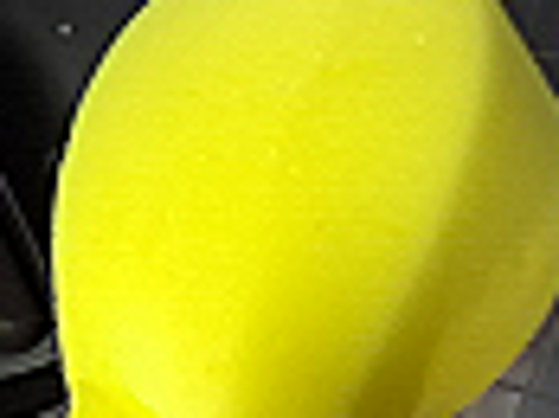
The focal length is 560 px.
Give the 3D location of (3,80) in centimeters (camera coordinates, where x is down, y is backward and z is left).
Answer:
(-6.6, -26.7, 14.0)

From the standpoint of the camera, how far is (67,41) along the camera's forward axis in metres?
0.281

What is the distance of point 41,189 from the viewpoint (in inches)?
10.65

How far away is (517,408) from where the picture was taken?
63.6 cm

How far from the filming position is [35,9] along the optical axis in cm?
28.2

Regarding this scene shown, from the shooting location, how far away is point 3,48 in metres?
0.274

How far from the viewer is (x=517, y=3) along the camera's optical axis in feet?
1.773

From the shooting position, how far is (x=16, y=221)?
0.846ft

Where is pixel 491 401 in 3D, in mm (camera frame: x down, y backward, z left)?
(203, -634, -216)

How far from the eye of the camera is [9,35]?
279 millimetres

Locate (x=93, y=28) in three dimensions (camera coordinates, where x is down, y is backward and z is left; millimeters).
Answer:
(-93, -280, 96)

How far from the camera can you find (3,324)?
24.1 cm
